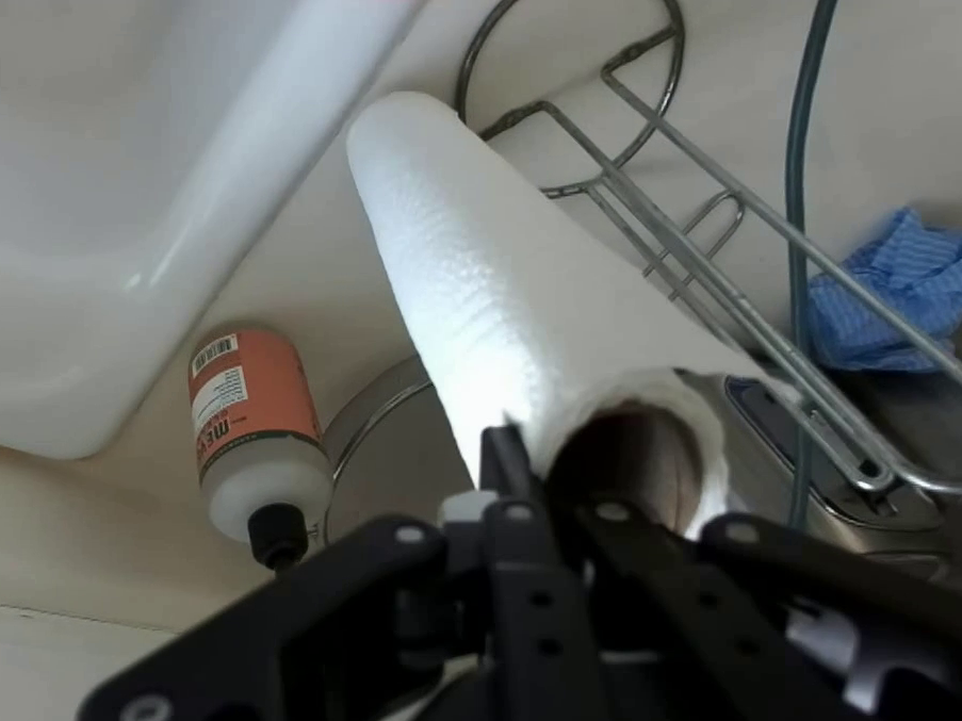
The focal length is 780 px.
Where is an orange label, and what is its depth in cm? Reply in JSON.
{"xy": [245, 374], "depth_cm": 40.7}
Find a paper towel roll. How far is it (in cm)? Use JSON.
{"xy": [553, 342], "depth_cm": 15.8}
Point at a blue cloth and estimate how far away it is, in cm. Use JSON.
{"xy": [927, 267], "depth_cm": 52.0}
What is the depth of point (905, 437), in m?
0.571
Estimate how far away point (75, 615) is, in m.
0.451
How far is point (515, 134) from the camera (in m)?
0.417
